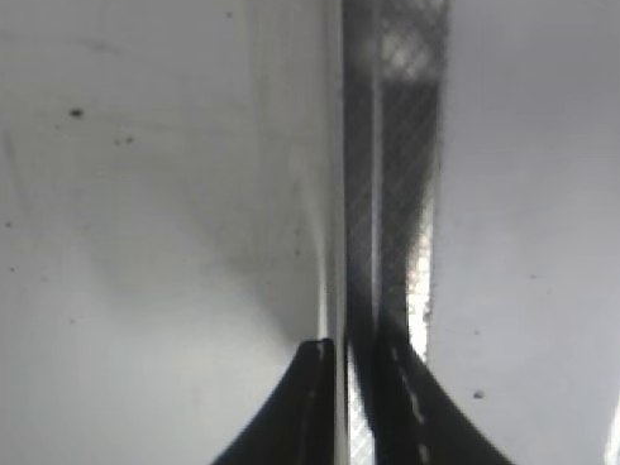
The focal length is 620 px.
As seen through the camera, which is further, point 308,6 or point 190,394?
point 190,394

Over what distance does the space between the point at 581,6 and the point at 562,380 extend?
0.07m

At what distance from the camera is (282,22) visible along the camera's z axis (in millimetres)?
80

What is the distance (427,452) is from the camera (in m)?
0.08

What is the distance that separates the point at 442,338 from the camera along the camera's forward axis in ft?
0.35

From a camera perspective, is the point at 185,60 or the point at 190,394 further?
the point at 190,394

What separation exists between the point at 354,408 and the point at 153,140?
0.201 ft

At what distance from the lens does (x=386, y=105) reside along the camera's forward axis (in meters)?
0.09

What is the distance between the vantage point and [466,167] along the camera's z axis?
0.09 metres

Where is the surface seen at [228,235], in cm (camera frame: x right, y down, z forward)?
(-1.2, 0.0, 9.5)

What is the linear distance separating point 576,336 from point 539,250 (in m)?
0.02

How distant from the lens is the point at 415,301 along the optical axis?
0.10 meters

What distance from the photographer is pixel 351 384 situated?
4.43 inches

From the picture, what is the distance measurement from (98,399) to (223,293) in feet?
0.11

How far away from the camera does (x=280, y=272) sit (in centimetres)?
9.8

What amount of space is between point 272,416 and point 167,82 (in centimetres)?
4.9

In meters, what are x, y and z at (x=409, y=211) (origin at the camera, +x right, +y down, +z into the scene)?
(0.015, -0.003, 0.093)

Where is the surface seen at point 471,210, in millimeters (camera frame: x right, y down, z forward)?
(24, -3, 93)

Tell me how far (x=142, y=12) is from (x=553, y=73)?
0.180ft

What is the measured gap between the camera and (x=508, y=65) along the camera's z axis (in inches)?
3.27
